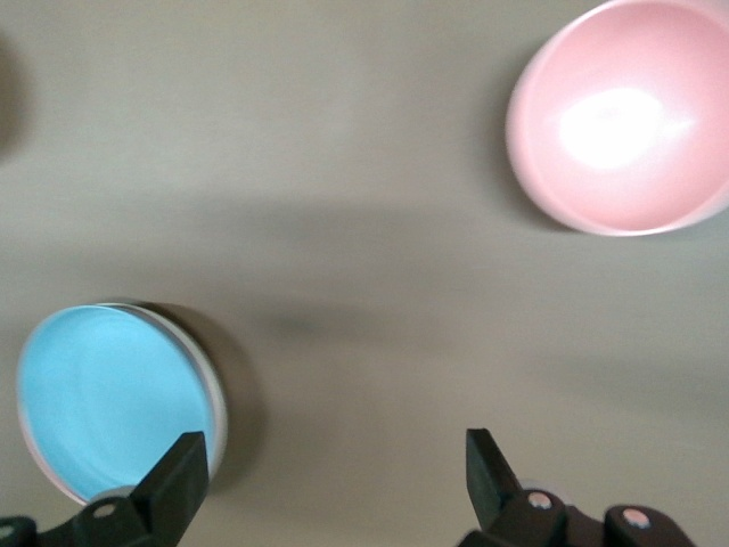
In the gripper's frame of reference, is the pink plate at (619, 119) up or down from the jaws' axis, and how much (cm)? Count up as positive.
14.9

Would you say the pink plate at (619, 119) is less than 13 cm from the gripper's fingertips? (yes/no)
No.

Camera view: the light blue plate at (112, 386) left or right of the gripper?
left

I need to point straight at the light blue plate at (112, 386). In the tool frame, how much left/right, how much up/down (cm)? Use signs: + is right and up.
-22.0, -6.9

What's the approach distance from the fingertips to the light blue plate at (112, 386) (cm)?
23.0

